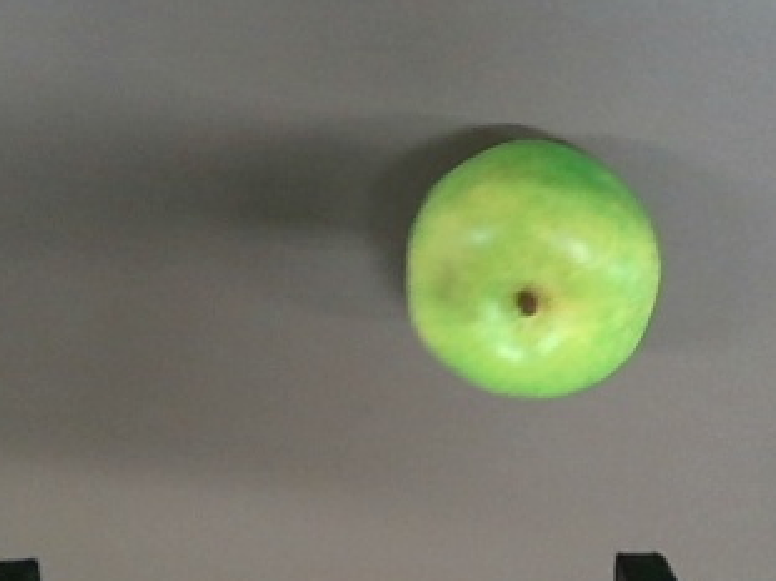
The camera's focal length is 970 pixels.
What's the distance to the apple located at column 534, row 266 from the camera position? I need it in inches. 11.6 in
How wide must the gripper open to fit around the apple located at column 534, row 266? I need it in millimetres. 81 mm
